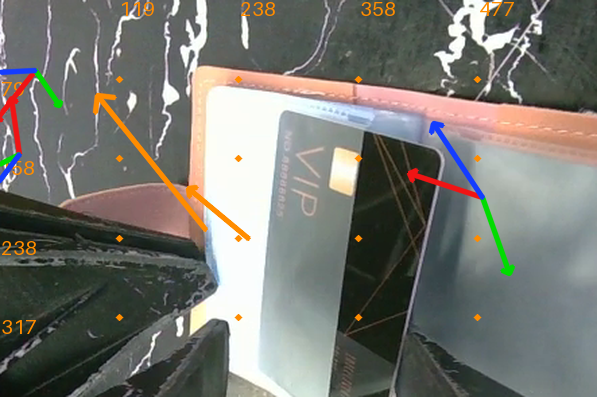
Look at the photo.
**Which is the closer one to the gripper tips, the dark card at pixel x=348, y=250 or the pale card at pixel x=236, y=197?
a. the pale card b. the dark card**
b

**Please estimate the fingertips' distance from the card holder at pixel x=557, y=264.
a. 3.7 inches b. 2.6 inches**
b

